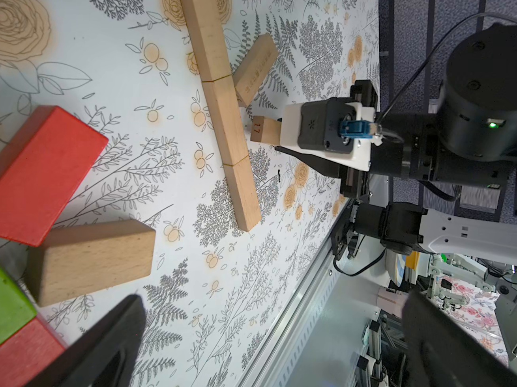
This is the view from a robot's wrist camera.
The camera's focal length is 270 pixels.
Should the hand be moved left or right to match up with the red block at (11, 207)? Left
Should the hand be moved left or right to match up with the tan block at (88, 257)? Left
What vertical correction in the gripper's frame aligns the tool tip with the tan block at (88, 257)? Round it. 1 in down
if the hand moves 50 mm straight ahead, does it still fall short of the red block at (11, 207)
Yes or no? No
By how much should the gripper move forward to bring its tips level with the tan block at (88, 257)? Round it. 2 in
